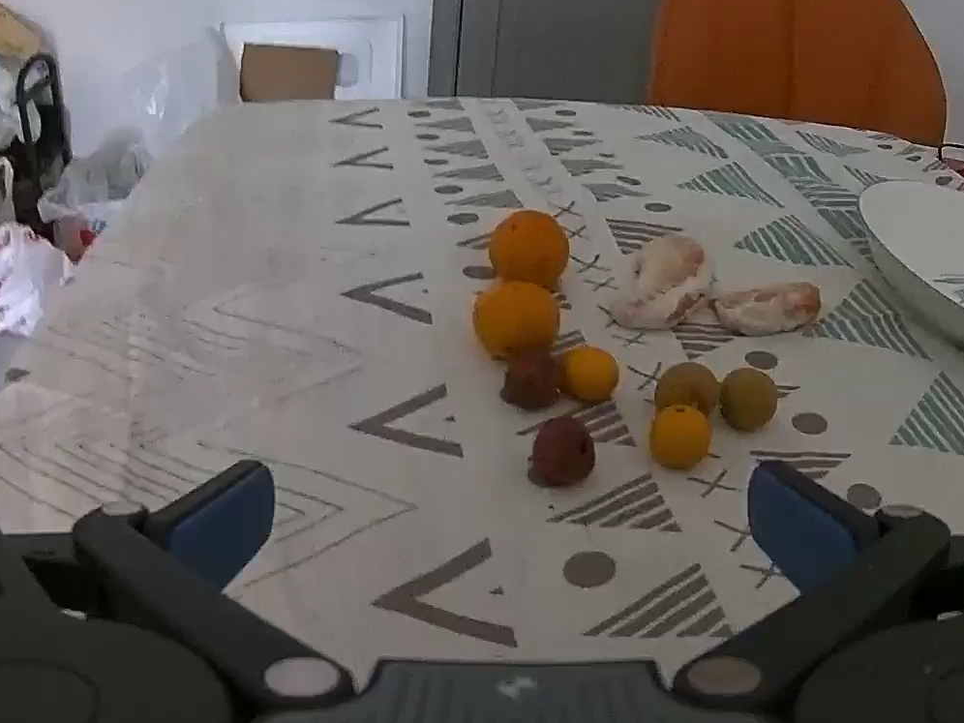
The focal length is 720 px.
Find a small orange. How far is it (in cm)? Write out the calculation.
Location: (529, 250)
Opposite edges: (490, 238), (568, 255)
Size in the image = sqrt((568 - 490)^2 + (255 - 238)^2) = 80 px
Real size ≈ 4.1 cm
Distance = focal length * real size / size in the image = 720 * 4.1 / 80 = 36.9 cm
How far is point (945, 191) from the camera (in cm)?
48.3
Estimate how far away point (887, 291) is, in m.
0.41
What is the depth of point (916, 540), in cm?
8.0
